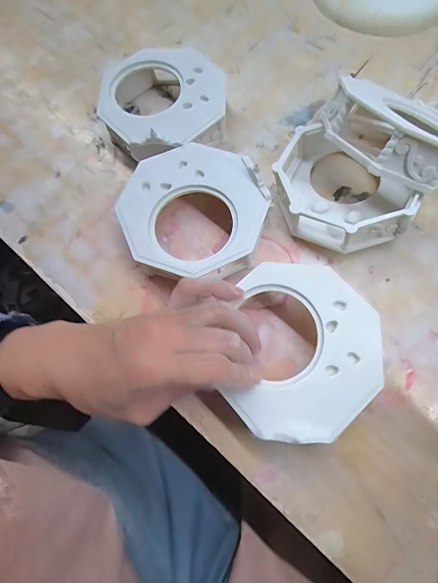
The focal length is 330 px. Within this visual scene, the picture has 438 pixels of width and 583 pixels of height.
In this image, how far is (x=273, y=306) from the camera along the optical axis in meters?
0.274

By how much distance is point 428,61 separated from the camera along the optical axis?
1.095 feet

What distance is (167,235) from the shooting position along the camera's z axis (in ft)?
0.981

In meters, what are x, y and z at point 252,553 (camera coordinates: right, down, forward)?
(0.032, 0.232, 0.308)

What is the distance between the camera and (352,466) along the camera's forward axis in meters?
0.238

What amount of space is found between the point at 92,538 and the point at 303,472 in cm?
13.5

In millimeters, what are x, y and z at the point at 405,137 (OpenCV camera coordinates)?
(126, -105, 209)

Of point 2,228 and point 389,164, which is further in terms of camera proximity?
point 2,228

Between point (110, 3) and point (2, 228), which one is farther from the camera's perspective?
point (110, 3)

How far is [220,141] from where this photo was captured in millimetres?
321

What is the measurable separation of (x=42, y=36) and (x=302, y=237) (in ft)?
1.226

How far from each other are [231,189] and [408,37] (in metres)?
0.306

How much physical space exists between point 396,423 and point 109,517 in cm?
20.4

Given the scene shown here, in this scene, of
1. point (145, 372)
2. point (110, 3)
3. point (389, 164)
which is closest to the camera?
point (145, 372)

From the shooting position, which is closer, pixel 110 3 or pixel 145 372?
pixel 145 372

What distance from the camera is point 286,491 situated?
9.31 inches

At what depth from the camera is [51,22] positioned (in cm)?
36.9

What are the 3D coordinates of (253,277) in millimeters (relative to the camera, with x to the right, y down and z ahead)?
(26, -11, 240)

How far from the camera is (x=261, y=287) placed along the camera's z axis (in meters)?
0.240

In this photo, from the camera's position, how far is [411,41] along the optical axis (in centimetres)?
34.6

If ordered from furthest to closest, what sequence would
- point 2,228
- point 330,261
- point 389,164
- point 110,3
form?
point 110,3
point 2,228
point 330,261
point 389,164

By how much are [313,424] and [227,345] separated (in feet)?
0.250

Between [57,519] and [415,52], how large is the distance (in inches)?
20.00
